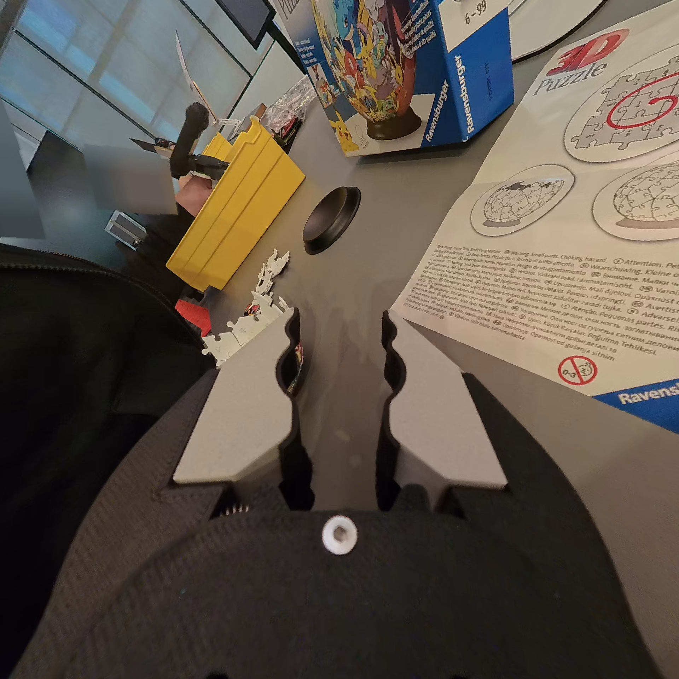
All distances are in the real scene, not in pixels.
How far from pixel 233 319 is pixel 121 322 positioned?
17.4cm

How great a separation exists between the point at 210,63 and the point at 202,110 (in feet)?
16.461

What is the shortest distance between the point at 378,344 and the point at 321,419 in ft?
0.220

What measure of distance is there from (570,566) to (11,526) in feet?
0.952

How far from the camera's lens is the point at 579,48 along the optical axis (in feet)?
0.586

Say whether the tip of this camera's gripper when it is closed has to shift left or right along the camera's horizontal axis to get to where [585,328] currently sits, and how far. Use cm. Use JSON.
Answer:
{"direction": "right", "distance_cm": 9.9}

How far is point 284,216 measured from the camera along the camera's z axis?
0.480m

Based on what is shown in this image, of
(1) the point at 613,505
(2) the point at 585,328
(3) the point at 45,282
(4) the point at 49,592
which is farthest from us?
(3) the point at 45,282

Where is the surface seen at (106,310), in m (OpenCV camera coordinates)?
(-0.217, -0.027, 0.265)

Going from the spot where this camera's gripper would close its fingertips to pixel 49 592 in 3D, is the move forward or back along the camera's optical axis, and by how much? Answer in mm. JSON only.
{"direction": "forward", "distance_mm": 36}

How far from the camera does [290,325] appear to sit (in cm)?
11.9

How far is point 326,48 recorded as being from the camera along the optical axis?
0.249 meters

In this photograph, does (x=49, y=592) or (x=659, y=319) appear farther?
(x=49, y=592)

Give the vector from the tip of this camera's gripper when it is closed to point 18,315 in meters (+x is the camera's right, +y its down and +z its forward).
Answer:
(-0.240, -0.003, 0.060)

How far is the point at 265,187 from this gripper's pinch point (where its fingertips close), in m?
0.415

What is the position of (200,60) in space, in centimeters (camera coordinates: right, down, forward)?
(-186.5, -374.2, 381.8)

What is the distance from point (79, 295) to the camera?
25.3 centimetres

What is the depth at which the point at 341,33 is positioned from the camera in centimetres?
22.5

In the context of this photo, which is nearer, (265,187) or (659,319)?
(659,319)

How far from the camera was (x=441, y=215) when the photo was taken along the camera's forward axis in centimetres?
20.6

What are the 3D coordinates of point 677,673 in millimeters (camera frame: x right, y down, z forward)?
(85, 84, 72)

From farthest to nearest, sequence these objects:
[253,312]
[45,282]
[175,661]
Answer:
1. [253,312]
2. [45,282]
3. [175,661]

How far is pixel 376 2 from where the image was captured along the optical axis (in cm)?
18.3

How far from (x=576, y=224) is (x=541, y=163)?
0.055 metres

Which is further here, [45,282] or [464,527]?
[45,282]

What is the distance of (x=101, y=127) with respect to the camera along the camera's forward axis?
3710mm

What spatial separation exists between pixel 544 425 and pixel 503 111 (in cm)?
21.7
